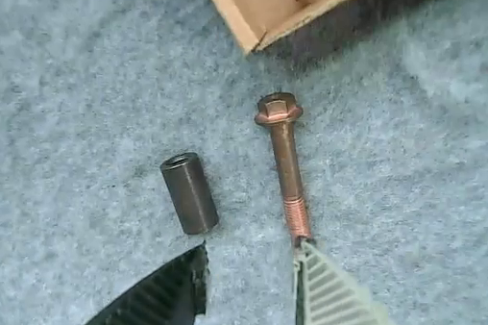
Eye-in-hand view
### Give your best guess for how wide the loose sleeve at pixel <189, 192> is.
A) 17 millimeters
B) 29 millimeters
A

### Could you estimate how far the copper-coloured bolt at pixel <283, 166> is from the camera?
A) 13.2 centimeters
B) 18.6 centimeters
B

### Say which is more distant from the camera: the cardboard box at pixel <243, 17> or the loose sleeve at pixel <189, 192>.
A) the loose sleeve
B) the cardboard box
A

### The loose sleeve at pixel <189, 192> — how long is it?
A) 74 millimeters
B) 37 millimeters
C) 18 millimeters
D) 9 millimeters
B

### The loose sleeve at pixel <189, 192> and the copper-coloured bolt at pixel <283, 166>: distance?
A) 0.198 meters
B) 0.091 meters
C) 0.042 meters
C

